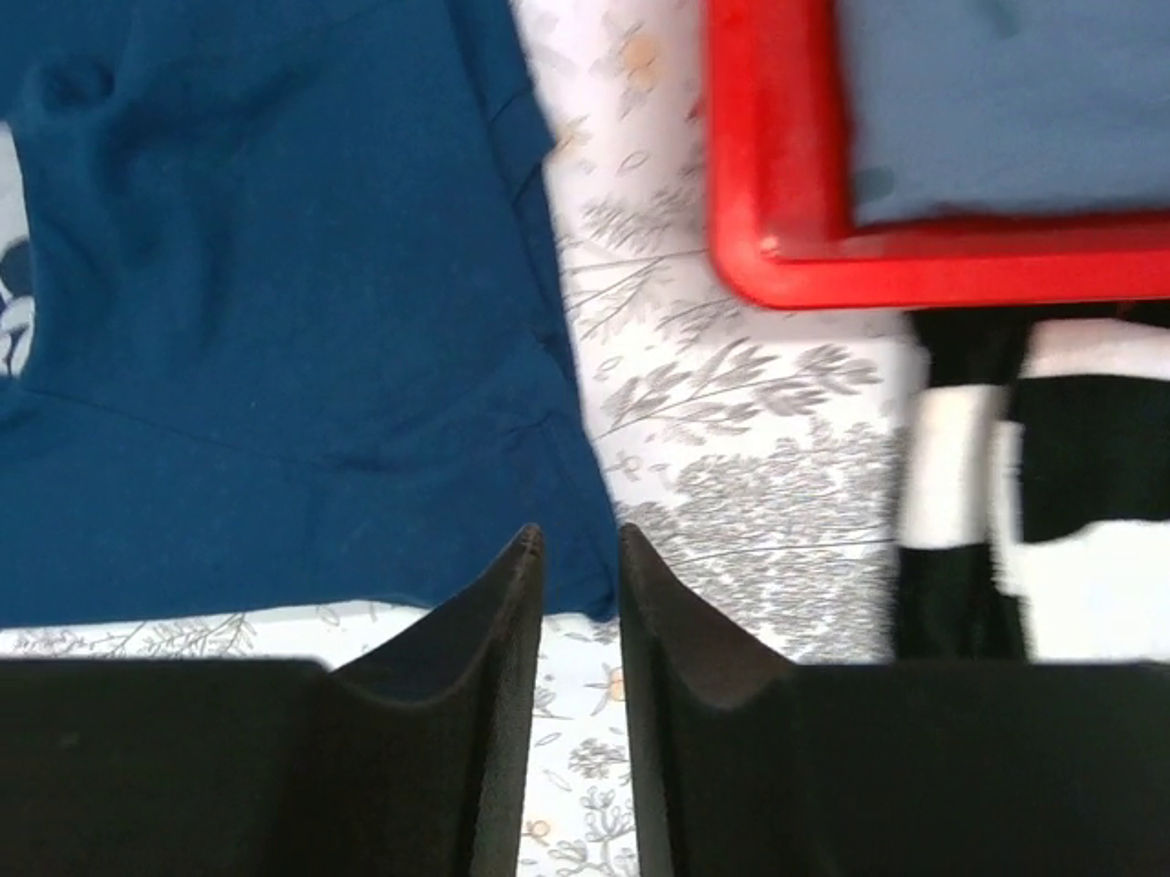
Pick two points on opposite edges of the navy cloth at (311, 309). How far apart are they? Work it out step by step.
True span ≈ 18.7 cm
Edges: (38, 314), (548, 306)
Span in the image = √((548 − 38)² + (314 − 306)²) = 510 px
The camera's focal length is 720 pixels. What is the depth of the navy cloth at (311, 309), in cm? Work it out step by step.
Depth = focal length × true span / span in the image = 720 × 18.7 / 510 = 26.4 cm
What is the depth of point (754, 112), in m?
0.193
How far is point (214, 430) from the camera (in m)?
0.270
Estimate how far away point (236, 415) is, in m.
0.270
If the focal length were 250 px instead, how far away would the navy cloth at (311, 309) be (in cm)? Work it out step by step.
Depth = focal length × true span / span in the image = 250 × 18.7 / 510 = 9.2 cm
